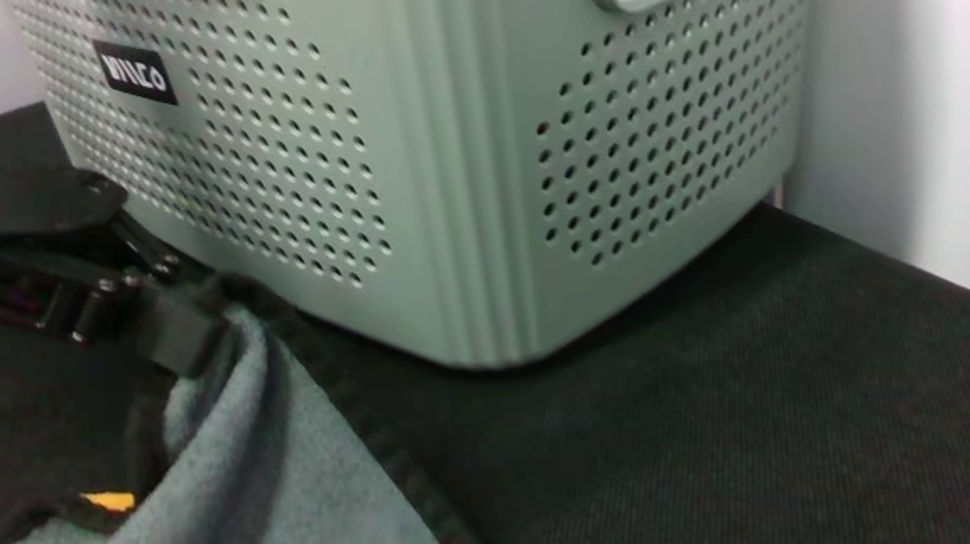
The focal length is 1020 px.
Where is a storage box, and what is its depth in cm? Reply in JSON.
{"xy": [474, 115], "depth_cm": 30.3}
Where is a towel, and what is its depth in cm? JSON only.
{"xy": [254, 539], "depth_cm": 29.9}
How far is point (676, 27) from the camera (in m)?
0.346
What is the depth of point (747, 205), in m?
0.445
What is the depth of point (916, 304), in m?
0.394
